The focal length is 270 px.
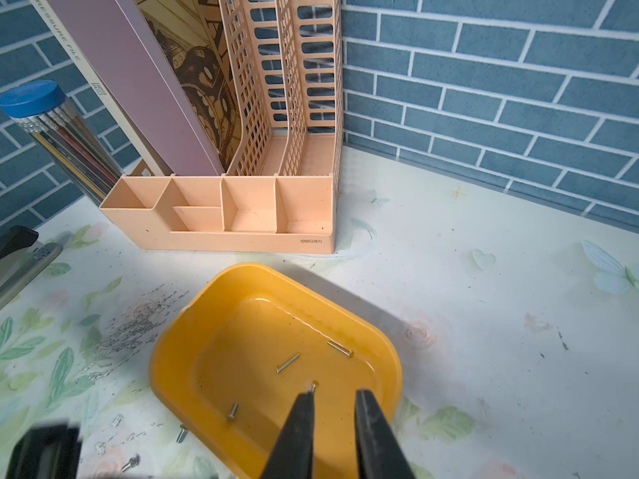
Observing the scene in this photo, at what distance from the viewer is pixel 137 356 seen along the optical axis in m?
0.357

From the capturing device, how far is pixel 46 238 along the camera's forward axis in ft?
1.651

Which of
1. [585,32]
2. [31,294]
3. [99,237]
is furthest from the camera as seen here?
[99,237]

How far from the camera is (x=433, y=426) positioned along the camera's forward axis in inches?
11.18

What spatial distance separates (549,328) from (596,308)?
8.0 cm

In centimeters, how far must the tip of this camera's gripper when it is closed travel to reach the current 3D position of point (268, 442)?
25.1

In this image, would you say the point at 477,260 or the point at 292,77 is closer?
the point at 477,260

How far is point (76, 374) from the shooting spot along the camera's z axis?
35.0 cm

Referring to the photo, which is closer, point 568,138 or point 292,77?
point 568,138

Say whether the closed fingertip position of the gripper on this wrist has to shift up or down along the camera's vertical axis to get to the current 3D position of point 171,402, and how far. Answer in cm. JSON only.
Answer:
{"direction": "down", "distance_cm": 9.5}

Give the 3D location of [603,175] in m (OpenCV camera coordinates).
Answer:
(0.438, -0.093, 0.404)

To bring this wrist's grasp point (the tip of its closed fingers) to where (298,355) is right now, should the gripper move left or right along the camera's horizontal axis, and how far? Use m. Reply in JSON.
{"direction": "left", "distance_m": 0.029}

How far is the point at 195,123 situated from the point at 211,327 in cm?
25.6

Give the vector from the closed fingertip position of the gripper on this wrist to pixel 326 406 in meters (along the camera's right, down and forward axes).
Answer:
(0.004, 0.124, 0.207)

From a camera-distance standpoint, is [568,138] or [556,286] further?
[568,138]

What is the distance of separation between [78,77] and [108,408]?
1.908ft

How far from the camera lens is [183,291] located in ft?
1.352

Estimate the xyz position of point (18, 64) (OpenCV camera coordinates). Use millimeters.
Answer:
(-515, -280, 488)

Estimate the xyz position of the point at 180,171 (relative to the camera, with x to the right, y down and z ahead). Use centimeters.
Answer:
(-21.3, -9.7, 42.3)

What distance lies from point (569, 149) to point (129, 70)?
612mm

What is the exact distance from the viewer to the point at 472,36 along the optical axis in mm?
391

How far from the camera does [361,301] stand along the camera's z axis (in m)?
0.381

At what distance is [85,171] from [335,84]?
1.401 feet

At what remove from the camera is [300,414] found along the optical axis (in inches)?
3.11

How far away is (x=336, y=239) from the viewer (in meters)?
0.451

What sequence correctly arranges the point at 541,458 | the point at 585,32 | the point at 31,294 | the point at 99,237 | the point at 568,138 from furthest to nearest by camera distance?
1. the point at 99,237
2. the point at 31,294
3. the point at 568,138
4. the point at 585,32
5. the point at 541,458

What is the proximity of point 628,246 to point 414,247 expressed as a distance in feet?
1.090
